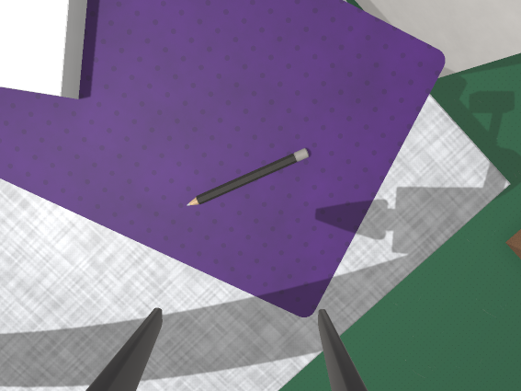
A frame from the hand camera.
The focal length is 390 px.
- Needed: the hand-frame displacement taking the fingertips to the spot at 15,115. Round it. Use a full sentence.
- The fingertips need to go 23 centimeters to the left, 9 centimeters up and 22 centimeters forward.
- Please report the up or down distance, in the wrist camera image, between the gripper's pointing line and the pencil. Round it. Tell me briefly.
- 3 centimeters up relative to the gripper axis.
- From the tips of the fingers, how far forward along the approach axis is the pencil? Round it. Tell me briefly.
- Approximately 21 centimeters.
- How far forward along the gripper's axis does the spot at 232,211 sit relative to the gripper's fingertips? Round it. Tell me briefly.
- 21 centimeters along the approach axis.
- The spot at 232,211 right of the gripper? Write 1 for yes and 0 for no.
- 0
